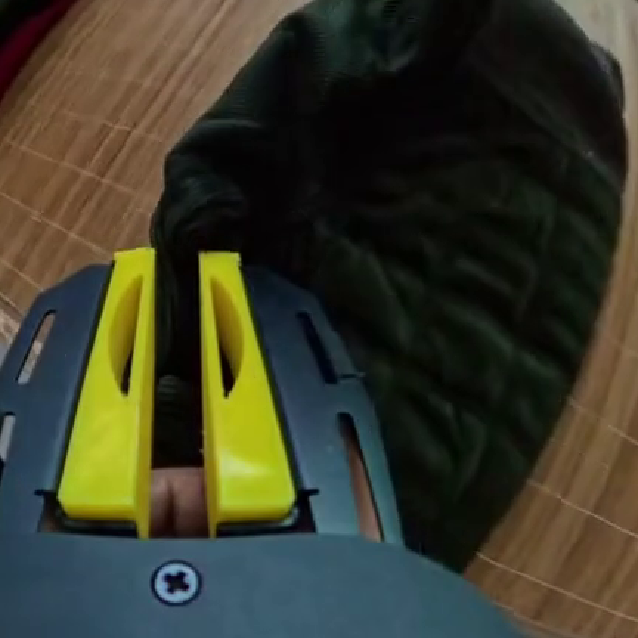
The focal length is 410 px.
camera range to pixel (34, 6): 0.46 metres
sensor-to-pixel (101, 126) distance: 0.46 metres
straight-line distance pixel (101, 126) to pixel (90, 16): 0.28 metres
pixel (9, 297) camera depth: 0.42 metres
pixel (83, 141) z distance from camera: 0.45 metres
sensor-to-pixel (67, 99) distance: 0.47 metres
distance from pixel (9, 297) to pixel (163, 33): 0.45 metres
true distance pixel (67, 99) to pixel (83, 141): 0.10 metres
